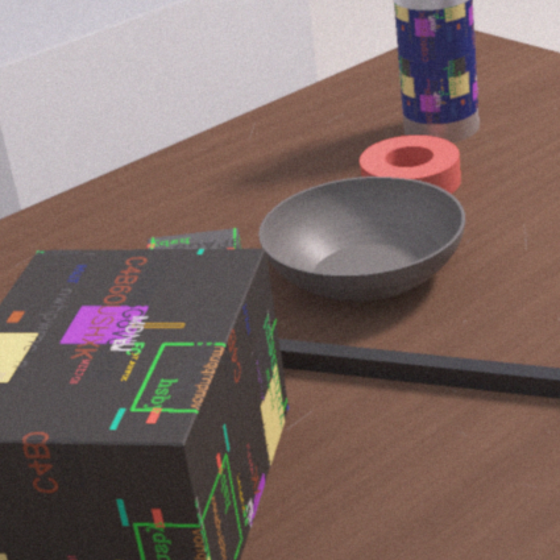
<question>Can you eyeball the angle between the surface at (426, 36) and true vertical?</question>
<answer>Around 0 degrees</answer>
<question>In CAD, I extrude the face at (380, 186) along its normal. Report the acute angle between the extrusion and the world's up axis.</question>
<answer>Around 77 degrees</answer>
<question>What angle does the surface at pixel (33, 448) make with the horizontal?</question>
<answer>Around 87 degrees</answer>
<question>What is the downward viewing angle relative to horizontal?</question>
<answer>Around 30 degrees</answer>
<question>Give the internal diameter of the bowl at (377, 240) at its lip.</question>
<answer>Around 11 centimeters</answer>
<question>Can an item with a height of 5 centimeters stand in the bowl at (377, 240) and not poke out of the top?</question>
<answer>No</answer>
